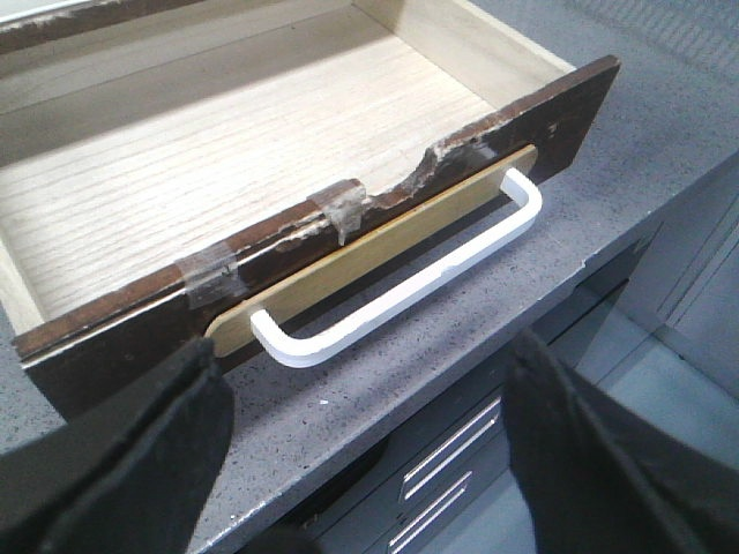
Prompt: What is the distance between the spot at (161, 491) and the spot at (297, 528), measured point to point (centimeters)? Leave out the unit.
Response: 40

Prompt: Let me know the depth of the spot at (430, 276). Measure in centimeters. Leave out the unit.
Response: 26

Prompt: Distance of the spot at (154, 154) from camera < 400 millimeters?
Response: yes

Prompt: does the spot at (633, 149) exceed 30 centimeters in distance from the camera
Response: yes

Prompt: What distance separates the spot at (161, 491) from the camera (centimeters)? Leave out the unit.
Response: 8

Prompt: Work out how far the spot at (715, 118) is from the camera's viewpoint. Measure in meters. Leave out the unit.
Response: 0.59

